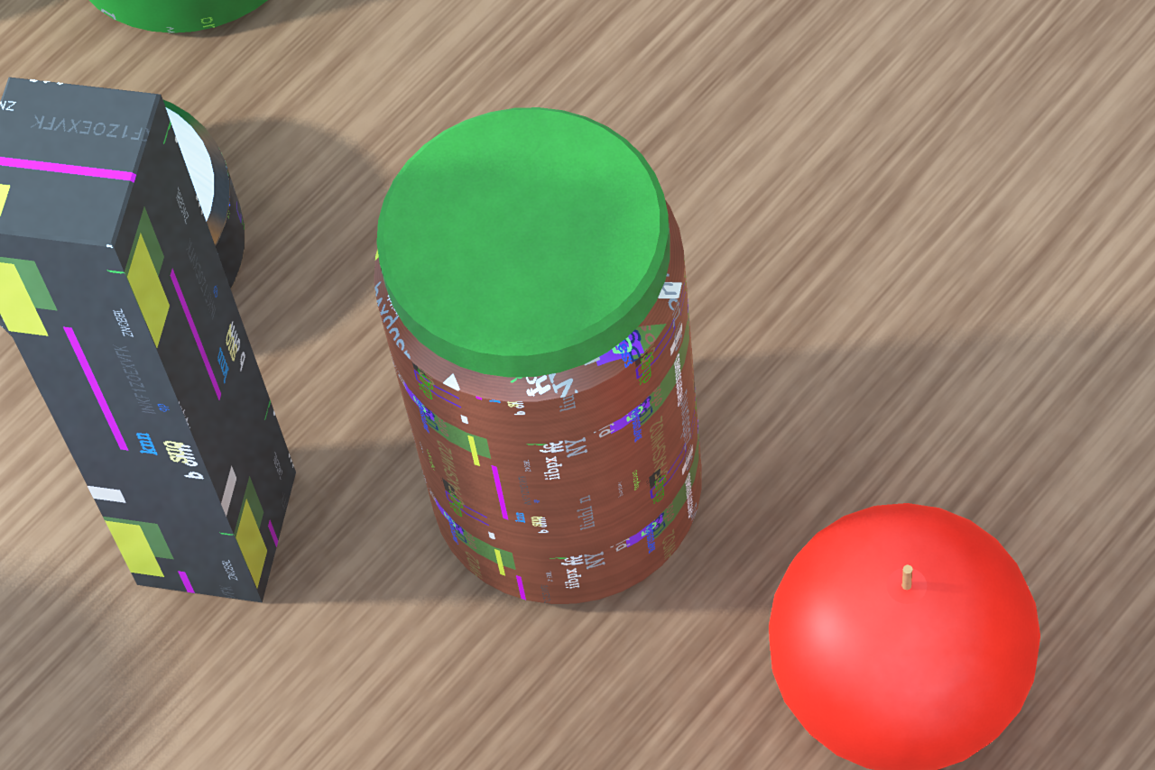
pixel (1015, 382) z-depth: 85.2cm
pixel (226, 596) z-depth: 83.5cm
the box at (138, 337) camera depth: 69.8cm
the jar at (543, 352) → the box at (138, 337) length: 10.0cm
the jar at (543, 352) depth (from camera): 69.9cm
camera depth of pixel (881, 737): 75.1cm
